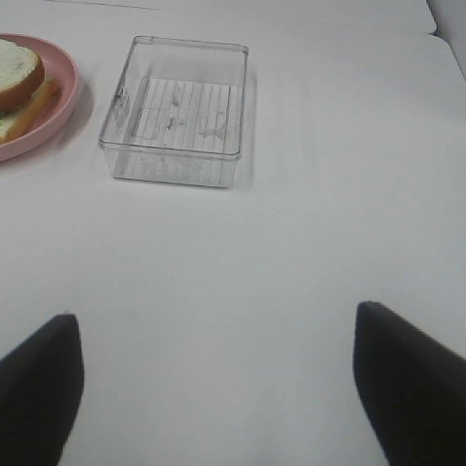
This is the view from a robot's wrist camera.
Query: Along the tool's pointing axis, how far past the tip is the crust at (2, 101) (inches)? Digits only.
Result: 15.1
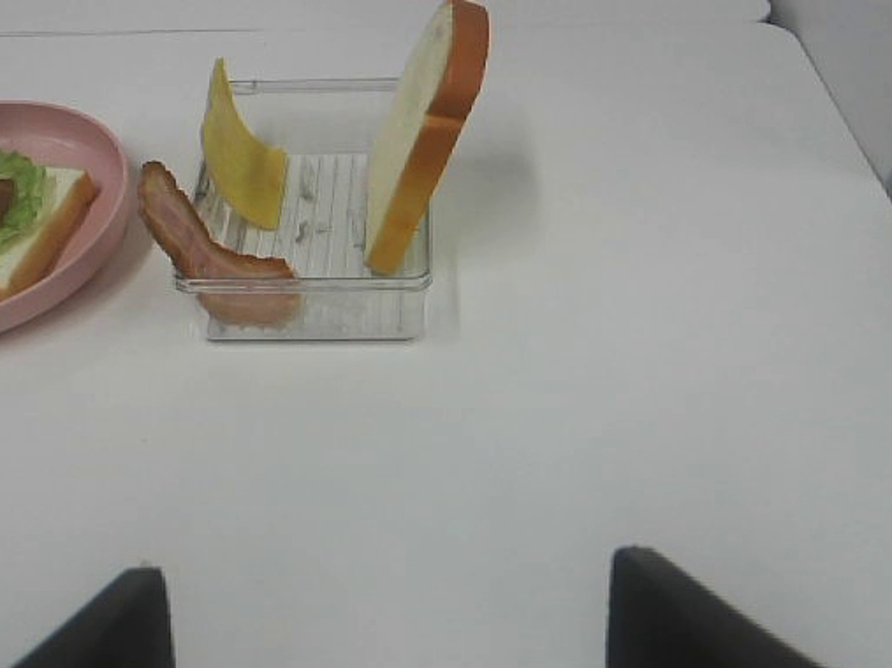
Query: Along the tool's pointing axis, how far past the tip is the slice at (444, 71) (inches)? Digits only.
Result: 12.8
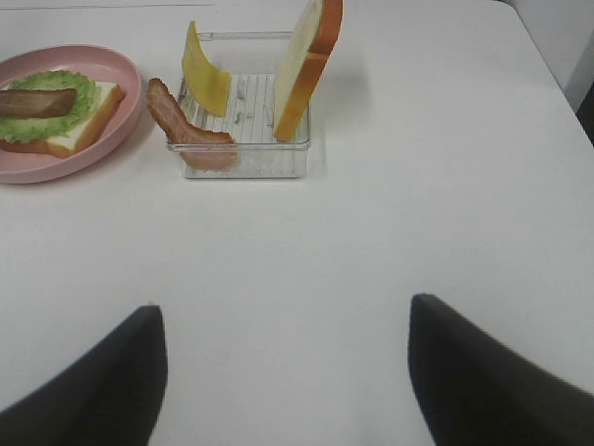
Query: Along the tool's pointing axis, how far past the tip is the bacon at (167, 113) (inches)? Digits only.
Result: 13.4
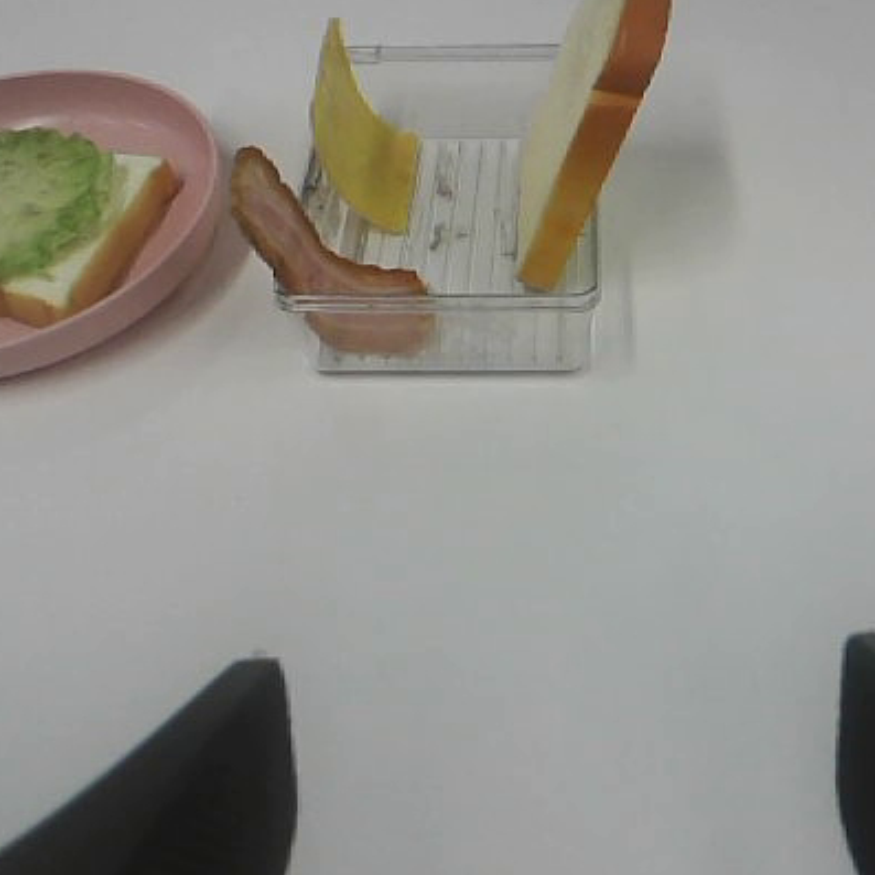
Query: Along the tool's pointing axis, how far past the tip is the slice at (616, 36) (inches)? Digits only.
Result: 12.8
